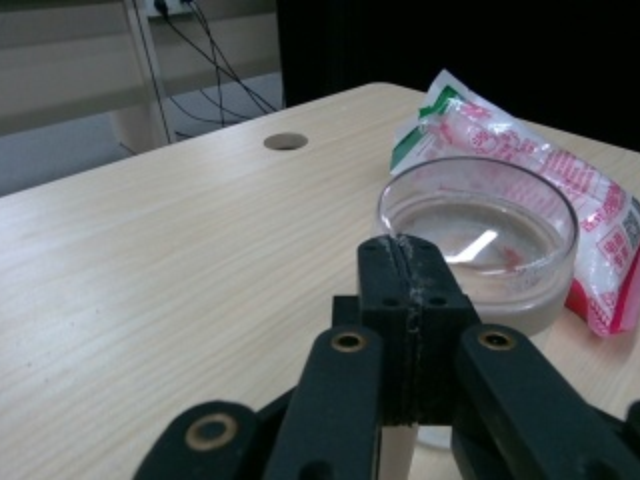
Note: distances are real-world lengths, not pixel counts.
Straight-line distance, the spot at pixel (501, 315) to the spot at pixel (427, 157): 232 millimetres.
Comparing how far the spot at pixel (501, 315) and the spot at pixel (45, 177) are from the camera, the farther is the spot at pixel (45, 177).
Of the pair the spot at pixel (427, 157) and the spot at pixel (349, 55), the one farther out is the spot at pixel (349, 55).
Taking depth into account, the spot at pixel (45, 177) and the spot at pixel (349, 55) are 1228 millimetres apart.
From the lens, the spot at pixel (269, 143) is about 488 millimetres away.
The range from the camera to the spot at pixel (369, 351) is 69 millimetres.
